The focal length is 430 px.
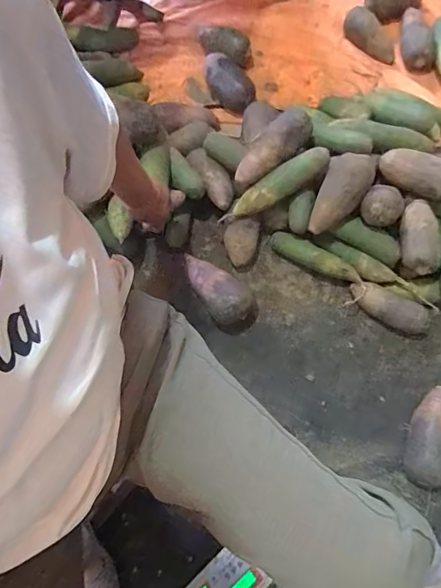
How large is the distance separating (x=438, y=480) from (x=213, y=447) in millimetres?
510

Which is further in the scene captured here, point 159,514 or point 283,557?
point 159,514

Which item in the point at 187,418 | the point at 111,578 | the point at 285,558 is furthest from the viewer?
the point at 111,578

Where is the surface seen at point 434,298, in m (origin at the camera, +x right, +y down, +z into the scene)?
(0.429, 0.010, 0.856)

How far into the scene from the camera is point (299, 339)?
841mm

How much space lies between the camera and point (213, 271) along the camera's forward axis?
2.689ft

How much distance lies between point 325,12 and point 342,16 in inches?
1.81

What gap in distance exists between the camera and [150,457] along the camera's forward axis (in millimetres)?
429

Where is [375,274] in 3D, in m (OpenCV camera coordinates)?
(0.307, -0.039, 0.845)

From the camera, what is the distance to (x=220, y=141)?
87.1 cm

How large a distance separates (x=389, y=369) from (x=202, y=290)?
396 mm

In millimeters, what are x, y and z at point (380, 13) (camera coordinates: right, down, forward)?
(394, -692, 1054)

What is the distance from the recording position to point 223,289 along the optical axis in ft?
2.618

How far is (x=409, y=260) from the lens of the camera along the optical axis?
2.624ft

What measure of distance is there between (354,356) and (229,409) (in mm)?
481

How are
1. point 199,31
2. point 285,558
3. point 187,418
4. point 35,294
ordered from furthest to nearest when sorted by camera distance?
point 199,31
point 187,418
point 285,558
point 35,294

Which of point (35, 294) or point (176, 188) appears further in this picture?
point (176, 188)

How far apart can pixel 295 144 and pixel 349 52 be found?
43.2 centimetres

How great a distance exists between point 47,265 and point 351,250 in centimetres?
69.9

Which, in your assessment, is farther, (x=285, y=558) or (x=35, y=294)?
(x=285, y=558)

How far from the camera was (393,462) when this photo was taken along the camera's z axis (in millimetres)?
770

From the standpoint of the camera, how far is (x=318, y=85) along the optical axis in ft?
3.342

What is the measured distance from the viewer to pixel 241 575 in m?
0.677
